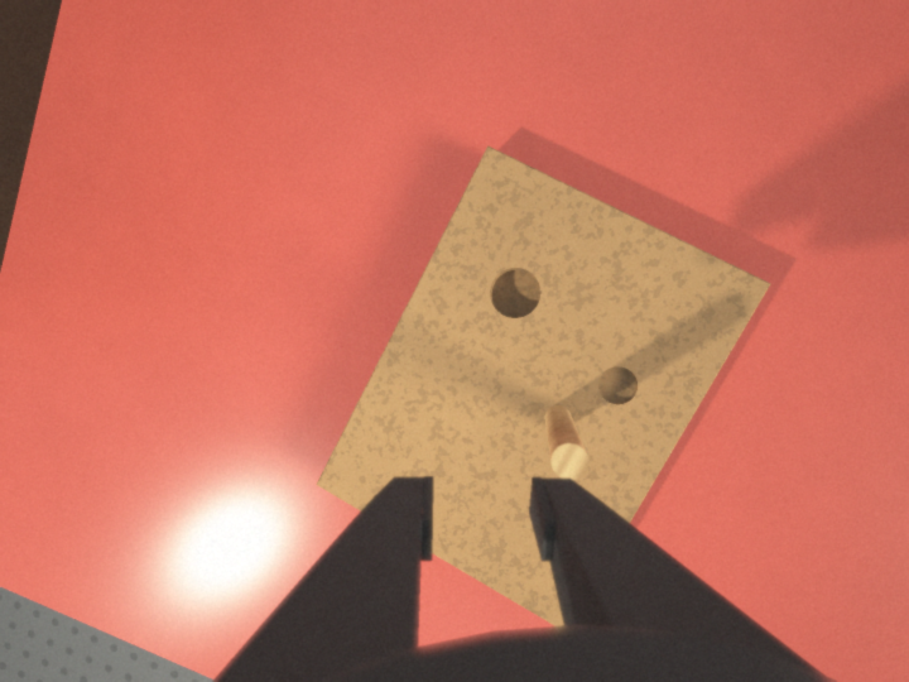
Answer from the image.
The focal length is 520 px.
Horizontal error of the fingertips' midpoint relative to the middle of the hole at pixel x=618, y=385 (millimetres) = 40
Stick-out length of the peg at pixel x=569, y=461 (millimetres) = 54
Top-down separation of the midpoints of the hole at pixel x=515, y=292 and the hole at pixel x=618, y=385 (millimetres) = 46
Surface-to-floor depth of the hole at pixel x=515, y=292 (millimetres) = 9
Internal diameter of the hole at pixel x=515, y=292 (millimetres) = 17
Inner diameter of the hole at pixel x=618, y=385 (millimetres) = 13
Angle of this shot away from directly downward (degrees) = 9
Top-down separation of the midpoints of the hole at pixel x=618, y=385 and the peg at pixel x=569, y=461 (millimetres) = 23
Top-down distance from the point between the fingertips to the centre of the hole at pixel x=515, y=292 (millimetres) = 44
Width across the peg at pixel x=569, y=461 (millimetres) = 9
